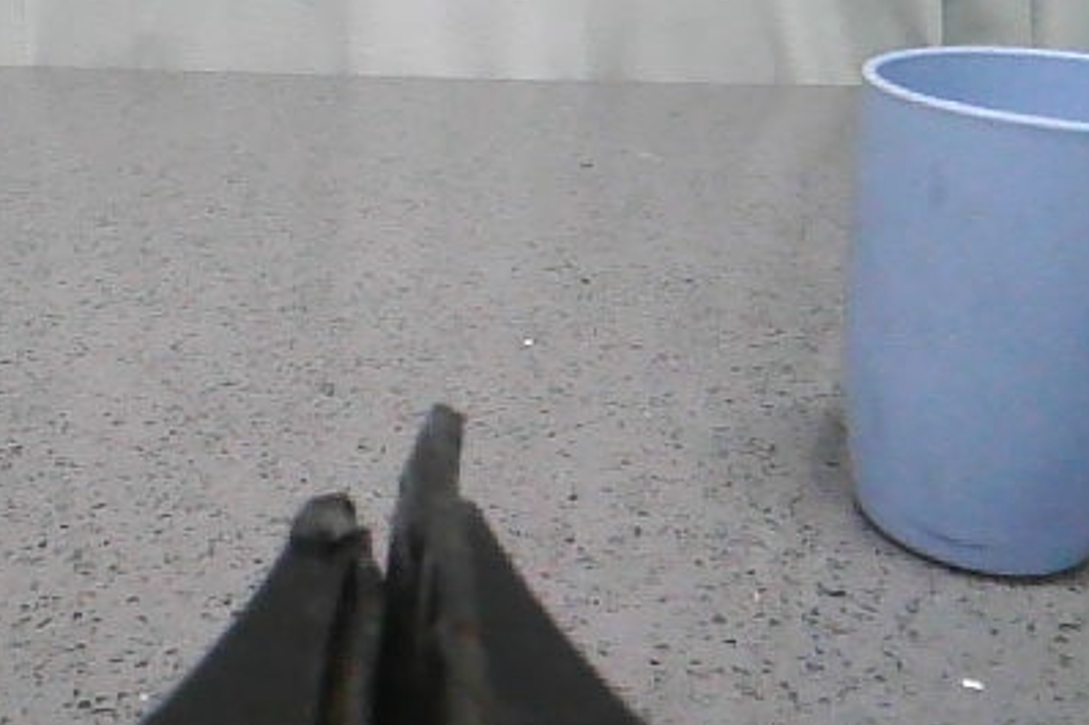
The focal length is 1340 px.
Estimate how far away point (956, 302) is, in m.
0.27
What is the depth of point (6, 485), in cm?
32.6
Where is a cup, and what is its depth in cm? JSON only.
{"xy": [1049, 201], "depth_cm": 25.4}
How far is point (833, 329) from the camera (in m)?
0.43
